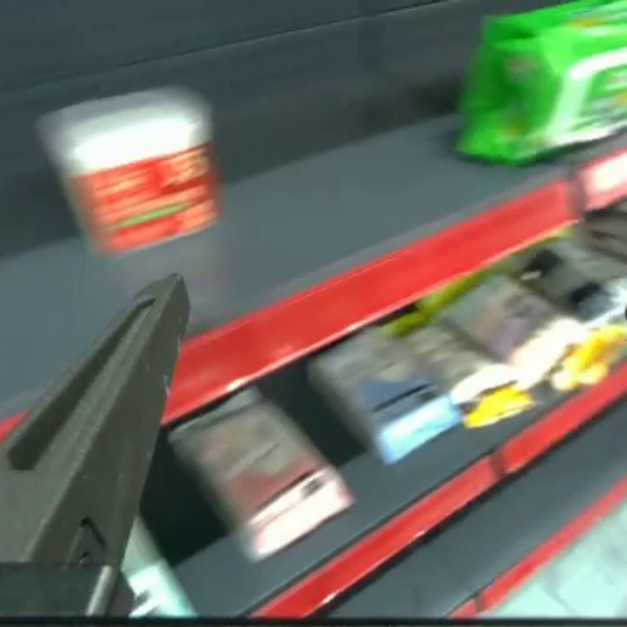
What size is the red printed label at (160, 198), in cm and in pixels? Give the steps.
Actual span ≈ 8.7 cm
Endpoints: (87, 217), (214, 185)
Span in the image = √((214 - 87)² + (217 - 185)²) = 131 px
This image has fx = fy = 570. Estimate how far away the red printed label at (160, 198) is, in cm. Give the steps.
Depth = focal length × actual span / span in the image = 570 × 8.7 / 131 = 37.9 cm
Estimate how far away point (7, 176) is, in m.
0.513
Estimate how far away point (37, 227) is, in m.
0.447
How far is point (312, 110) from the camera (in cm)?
58.8
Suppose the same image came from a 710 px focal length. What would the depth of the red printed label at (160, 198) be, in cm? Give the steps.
Depth = focal length × actual span / span in the image = 710 × 8.7 / 131 = 47.2 cm
